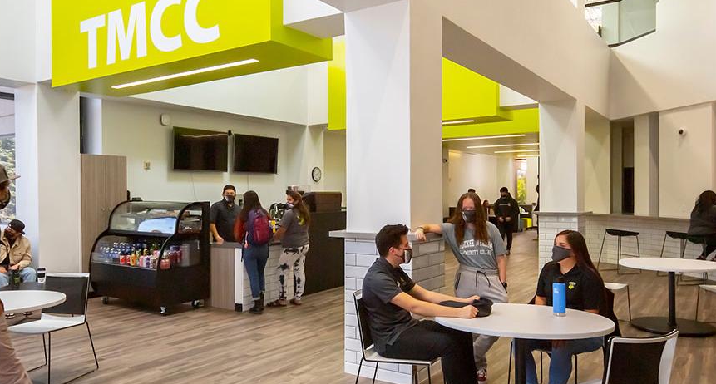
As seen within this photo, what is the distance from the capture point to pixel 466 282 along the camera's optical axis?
4.28 metres

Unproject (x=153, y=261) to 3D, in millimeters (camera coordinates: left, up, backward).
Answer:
(2473, -839, -6773)

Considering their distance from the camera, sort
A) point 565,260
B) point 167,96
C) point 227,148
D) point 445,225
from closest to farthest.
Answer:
1. point 565,260
2. point 445,225
3. point 167,96
4. point 227,148

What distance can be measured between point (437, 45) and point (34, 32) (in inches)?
225

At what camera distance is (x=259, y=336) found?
18.8 feet

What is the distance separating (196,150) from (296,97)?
272 cm

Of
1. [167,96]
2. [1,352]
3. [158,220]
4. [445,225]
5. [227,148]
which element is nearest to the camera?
[1,352]

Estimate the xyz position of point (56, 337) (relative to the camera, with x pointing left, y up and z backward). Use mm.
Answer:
(3059, -1474, -5684)

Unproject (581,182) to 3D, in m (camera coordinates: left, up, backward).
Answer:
(-3.52, 0.15, -8.89)

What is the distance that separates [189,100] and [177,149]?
1.01m

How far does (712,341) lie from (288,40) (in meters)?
4.99

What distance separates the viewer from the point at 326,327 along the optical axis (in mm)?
6105

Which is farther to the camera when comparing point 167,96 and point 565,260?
point 167,96

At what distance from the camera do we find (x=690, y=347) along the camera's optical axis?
532 centimetres

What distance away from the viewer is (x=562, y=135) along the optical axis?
8.90 meters

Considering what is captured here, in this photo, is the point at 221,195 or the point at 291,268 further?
the point at 221,195

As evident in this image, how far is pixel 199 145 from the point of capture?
1056cm

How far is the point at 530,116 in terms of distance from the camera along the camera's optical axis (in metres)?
12.7

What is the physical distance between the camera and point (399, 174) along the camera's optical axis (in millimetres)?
4308

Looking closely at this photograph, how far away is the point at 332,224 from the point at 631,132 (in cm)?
851

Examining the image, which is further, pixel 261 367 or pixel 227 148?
pixel 227 148

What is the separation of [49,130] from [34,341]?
316 cm

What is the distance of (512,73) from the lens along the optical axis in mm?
6783
